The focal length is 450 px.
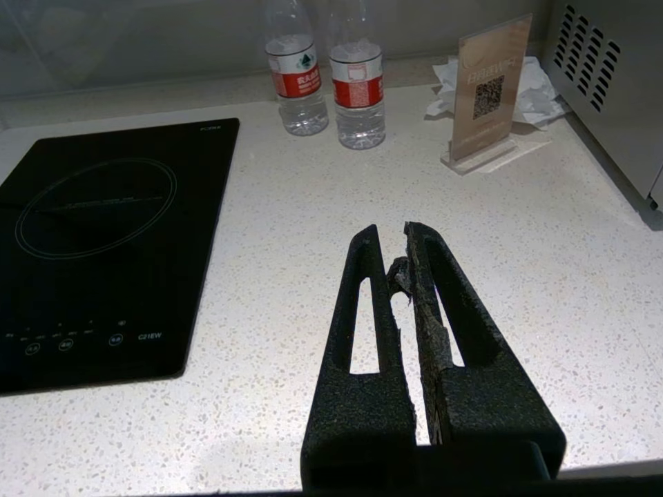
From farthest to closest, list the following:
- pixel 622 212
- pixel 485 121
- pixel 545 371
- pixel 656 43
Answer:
pixel 485 121
pixel 622 212
pixel 656 43
pixel 545 371

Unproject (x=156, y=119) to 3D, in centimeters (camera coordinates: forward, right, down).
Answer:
(70.6, -26.5, -19.7)

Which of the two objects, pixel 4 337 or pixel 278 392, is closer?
pixel 278 392

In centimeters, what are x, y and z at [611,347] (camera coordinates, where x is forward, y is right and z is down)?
(35.6, 23.6, 8.4)

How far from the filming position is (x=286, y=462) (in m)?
0.326

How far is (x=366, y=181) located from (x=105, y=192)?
1.079 feet

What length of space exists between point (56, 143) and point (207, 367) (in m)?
0.489

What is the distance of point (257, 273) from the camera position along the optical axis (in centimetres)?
46.2

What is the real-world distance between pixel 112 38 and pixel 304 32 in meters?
0.306

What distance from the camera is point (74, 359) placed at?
0.410 metres

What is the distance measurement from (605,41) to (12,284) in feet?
2.263

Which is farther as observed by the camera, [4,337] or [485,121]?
[485,121]

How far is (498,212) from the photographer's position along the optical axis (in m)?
0.479

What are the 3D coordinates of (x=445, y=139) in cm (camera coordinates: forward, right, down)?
(58.8, 15.3, -14.6)

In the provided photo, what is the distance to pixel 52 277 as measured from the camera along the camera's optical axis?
1.603ft

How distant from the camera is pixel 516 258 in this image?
17.04 inches

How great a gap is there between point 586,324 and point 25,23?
798 mm

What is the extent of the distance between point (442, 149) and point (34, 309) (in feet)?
1.600

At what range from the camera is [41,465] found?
1.148ft

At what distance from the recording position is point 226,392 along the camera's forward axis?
0.373 metres

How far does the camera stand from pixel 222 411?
36.2 cm

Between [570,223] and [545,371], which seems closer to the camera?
[545,371]

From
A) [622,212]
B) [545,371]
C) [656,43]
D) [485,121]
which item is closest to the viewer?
[545,371]
